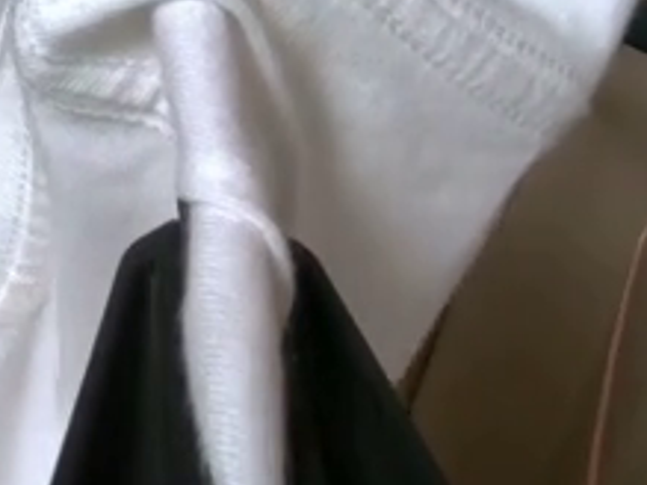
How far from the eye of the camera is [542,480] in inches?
36.92

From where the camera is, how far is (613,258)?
2.658 feet

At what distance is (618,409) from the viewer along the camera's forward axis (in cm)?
85.6

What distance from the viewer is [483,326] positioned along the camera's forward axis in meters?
0.92

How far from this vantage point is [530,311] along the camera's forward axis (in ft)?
2.88

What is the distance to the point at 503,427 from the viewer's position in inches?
37.19

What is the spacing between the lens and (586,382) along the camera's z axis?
870mm

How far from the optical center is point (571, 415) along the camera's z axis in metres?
0.89
